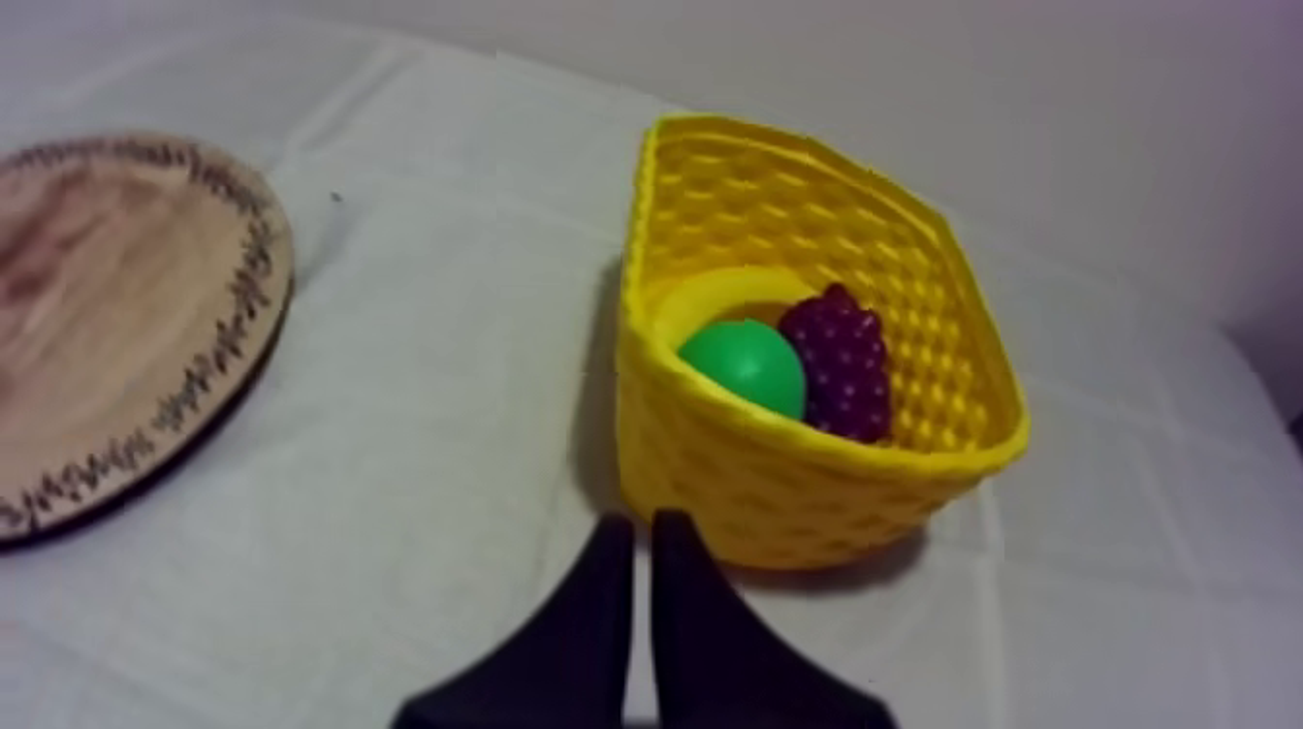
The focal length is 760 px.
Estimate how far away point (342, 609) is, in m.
0.250
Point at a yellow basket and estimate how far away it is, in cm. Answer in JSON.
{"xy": [815, 485], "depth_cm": 25.1}
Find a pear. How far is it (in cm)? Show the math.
Pixel: (743, 365)
Opposite edges: (698, 329), (805, 389)
Size in the image = sqrt((805 - 698)^2 + (389 - 329)^2) = 123 px
Actual size: about 5.6 cm
Depth = focal length * actual size / size in the image = 760 * 5.6 / 123 = 34.6 cm
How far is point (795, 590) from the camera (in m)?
0.317
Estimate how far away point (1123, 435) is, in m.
0.485
